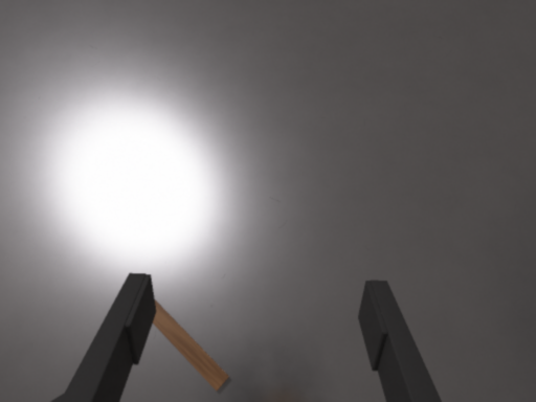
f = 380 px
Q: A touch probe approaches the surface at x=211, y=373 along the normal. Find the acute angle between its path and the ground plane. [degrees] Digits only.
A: 90
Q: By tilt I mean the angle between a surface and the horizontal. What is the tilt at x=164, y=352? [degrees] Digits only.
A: 0
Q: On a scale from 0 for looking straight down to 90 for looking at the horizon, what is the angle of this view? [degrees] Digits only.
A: 24
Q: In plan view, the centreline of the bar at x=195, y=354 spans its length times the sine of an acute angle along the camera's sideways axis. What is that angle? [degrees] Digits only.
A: 48
